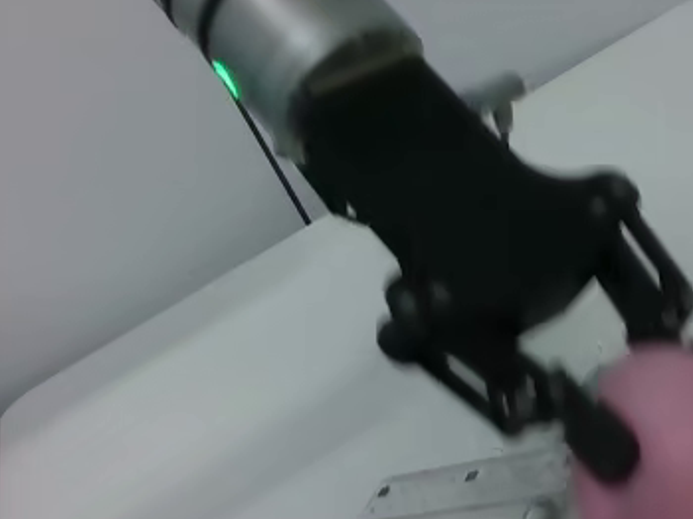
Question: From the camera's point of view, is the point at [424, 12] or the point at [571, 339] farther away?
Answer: point at [424, 12]

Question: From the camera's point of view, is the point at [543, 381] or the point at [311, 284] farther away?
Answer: point at [311, 284]

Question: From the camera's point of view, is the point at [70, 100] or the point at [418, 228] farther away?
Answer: point at [70, 100]

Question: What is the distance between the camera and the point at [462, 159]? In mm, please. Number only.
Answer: 356

